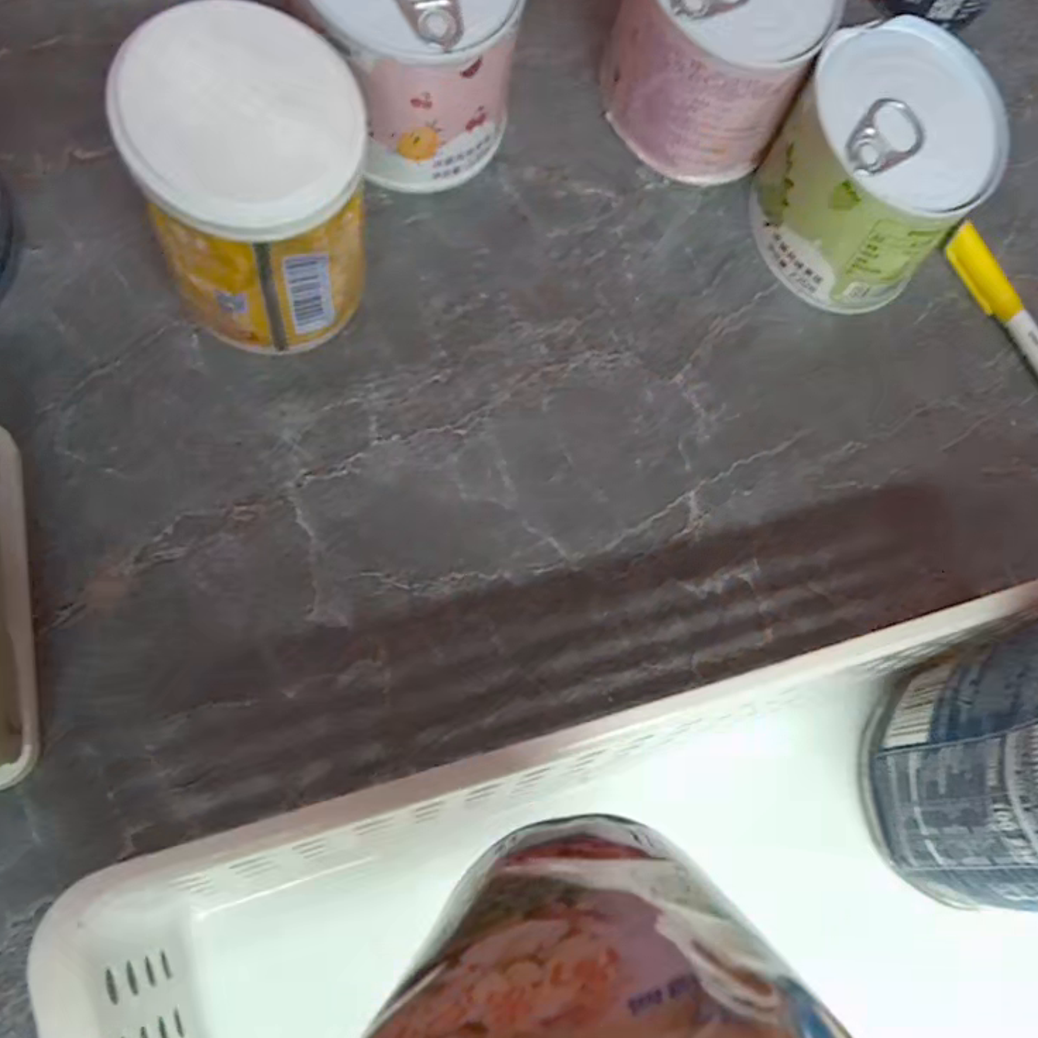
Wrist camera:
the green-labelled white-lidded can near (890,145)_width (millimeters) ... 71
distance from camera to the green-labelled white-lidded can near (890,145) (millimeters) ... 331
